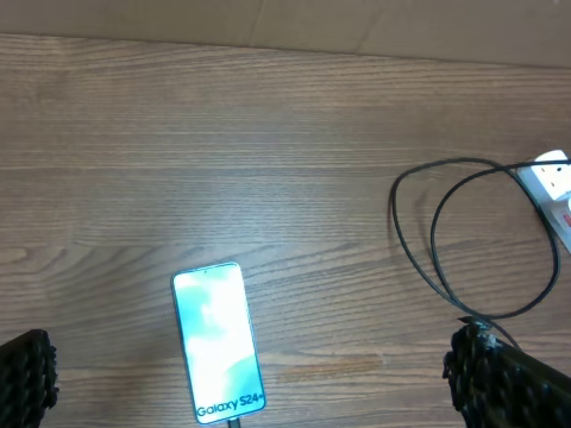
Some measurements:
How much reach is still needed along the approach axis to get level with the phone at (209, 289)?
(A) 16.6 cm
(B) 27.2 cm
(B) 27.2 cm
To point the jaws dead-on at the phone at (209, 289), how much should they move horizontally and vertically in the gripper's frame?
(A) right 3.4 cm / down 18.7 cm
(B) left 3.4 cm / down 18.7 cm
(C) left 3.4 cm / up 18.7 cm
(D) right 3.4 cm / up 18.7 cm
(B) left 3.4 cm / down 18.7 cm
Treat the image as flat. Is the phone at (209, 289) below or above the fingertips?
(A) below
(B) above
(B) above
